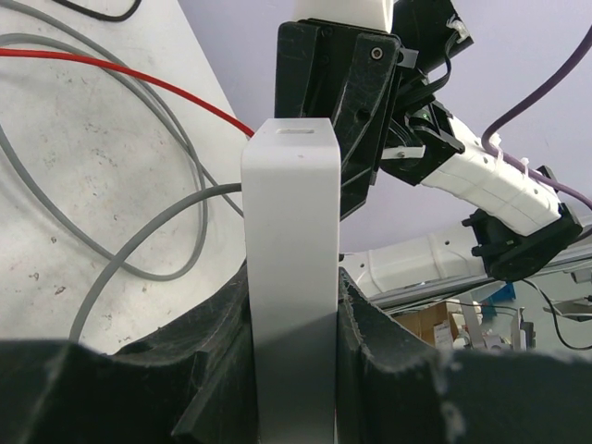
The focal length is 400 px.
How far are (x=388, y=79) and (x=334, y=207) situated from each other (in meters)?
0.15

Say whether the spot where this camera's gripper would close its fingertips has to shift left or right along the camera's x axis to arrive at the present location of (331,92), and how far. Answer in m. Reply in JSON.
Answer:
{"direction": "right", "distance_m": 0.021}

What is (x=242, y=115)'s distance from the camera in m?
0.82

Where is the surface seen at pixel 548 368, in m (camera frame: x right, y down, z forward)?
(0.020, 0.012, 0.031)

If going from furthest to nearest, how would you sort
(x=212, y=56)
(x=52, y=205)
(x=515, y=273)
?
(x=212, y=56) > (x=515, y=273) > (x=52, y=205)

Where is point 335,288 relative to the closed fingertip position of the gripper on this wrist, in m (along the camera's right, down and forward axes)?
(0.009, -0.003, -0.051)

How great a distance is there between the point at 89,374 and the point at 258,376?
0.08 m

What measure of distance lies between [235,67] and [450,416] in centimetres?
82.3

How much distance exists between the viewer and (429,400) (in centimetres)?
3.1

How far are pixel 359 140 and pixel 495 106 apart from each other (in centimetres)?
67.8

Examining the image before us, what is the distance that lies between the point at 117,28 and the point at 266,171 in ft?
1.80

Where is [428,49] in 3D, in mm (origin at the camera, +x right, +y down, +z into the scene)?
(93, -120, 276)

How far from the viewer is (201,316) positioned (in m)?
0.09

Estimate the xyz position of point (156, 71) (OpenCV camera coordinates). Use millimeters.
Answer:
(-198, -214, 578)

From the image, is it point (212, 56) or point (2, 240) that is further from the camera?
point (212, 56)

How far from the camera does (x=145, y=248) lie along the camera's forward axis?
1.493ft

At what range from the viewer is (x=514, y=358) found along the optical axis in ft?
0.10

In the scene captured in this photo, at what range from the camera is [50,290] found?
340 millimetres

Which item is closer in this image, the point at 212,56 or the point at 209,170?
the point at 209,170

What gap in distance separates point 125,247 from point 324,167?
0.37 meters

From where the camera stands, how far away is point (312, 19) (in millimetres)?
223

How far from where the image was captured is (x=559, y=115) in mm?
762

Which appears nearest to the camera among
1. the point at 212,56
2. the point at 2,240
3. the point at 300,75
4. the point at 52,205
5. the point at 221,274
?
the point at 300,75

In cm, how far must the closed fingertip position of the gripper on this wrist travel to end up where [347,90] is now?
11.5

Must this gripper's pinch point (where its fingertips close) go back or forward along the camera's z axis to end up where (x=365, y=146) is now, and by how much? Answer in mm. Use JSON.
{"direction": "forward", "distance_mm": 89}

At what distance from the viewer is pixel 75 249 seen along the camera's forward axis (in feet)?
1.23

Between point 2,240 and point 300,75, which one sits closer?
point 300,75
